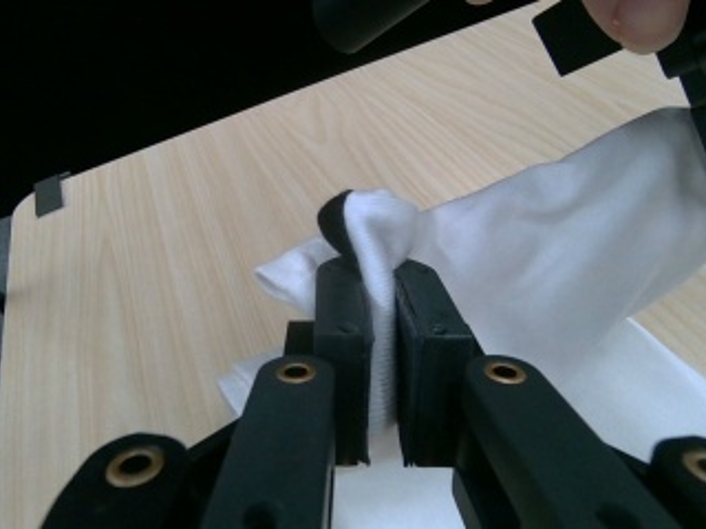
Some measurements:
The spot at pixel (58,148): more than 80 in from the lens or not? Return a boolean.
false
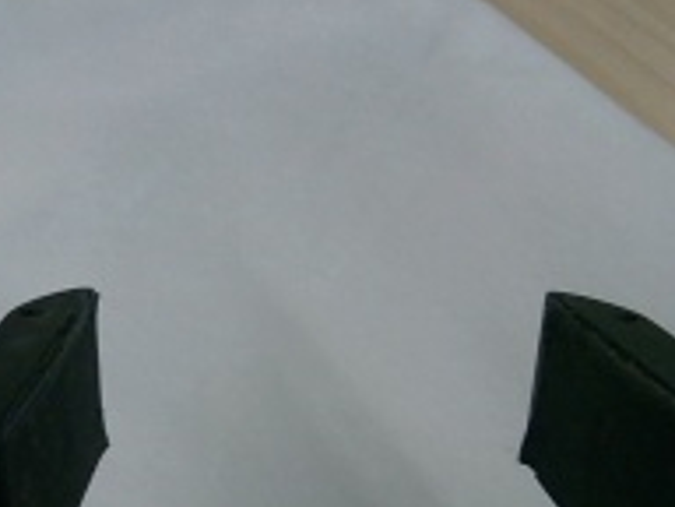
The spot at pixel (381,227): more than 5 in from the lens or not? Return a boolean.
true
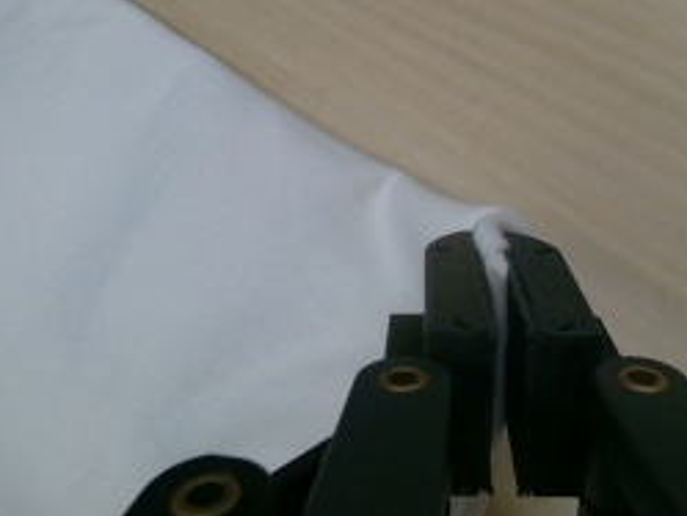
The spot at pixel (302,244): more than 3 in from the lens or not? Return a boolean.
true
